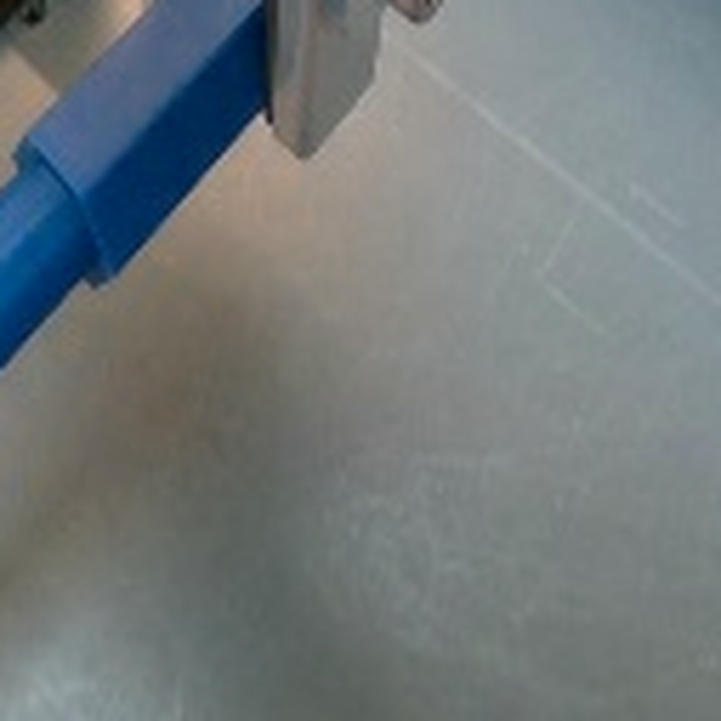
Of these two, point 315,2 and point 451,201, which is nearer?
point 315,2

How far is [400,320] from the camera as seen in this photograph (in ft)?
0.644

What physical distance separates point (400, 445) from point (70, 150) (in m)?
0.086

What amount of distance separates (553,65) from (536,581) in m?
0.100

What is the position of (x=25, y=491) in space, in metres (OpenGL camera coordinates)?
(-0.066, -0.020, -0.169)

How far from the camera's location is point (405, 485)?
18.4 centimetres

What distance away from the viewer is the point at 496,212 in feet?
0.691

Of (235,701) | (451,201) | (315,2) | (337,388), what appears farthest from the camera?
(451,201)

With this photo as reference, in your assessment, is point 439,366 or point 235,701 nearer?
point 235,701

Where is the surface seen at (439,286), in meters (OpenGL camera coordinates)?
(0.017, 0.013, -0.201)

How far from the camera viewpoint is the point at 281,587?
0.173m

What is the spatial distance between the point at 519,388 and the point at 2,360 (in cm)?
10.9

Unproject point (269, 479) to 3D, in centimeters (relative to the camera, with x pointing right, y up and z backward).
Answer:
(-1.8, -1.8, -17.9)

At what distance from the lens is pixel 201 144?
142mm

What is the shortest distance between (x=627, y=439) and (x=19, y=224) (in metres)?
0.128

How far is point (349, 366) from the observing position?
19.1 centimetres

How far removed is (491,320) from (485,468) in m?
0.026

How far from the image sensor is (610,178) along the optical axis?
0.219m

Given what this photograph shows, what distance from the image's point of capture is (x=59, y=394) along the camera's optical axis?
0.582 feet

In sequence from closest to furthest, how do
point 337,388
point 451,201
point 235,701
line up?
point 235,701, point 337,388, point 451,201

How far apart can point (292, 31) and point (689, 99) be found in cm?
13.4

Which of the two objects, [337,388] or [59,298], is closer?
[59,298]

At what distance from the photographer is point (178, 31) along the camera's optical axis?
0.453 ft
